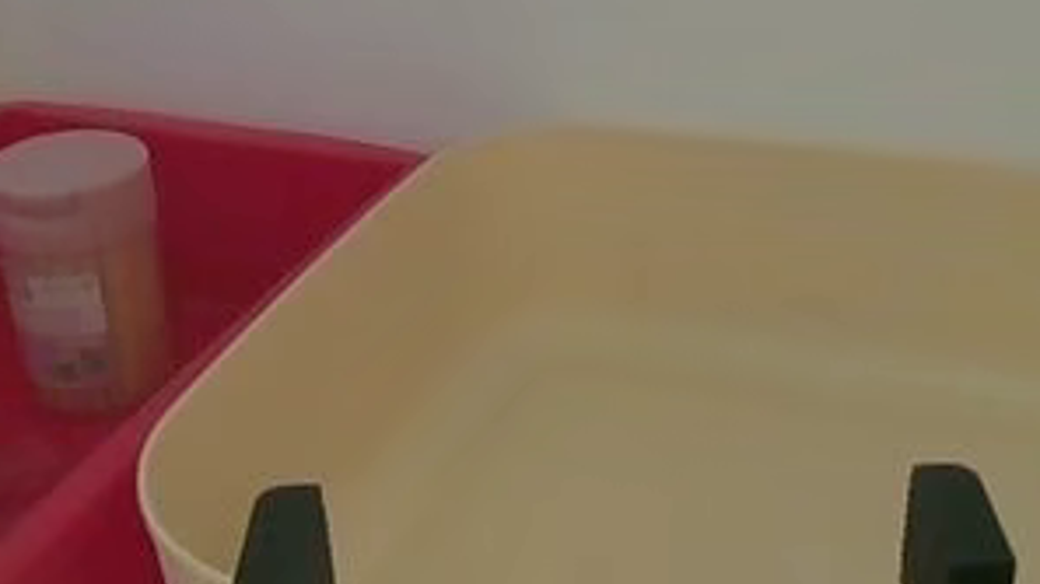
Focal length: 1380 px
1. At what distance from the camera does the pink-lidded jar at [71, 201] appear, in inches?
16.1 in
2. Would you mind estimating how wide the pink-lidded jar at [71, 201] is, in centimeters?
4.5 cm
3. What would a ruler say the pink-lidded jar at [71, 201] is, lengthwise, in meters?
0.089 m
